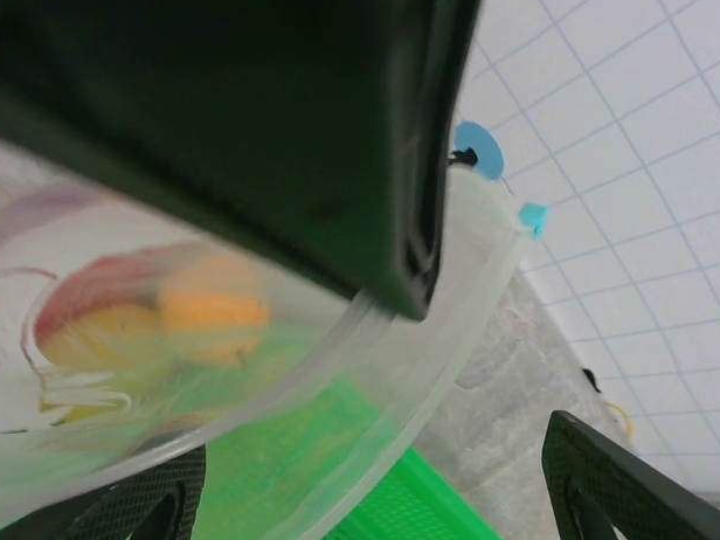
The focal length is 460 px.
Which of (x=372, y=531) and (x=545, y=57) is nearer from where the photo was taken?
(x=372, y=531)

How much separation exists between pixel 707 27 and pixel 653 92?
6.7 centimetres

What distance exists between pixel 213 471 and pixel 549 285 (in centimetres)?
52.2

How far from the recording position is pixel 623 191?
536mm

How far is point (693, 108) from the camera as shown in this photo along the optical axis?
1.498ft

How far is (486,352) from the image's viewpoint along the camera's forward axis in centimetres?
55.1

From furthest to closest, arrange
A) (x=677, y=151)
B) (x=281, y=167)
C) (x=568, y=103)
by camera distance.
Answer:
1. (x=568, y=103)
2. (x=677, y=151)
3. (x=281, y=167)

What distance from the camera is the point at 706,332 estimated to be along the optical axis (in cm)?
56.2

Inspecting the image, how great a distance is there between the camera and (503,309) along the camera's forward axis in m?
0.594

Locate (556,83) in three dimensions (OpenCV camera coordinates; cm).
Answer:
(22.6, -21.4, 51.9)

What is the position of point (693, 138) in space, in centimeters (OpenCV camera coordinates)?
(34.9, -13.8, 47.0)

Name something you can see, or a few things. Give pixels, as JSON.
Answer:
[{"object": "curved zipper", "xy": [454, 329]}, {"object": "food", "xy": [202, 307]}]

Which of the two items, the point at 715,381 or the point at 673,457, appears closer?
the point at 715,381

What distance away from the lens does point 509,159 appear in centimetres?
60.0

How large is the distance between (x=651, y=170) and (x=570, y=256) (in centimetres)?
15.2

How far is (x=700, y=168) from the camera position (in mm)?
479

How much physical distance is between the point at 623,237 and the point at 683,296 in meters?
0.102

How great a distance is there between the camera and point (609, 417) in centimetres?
67.9
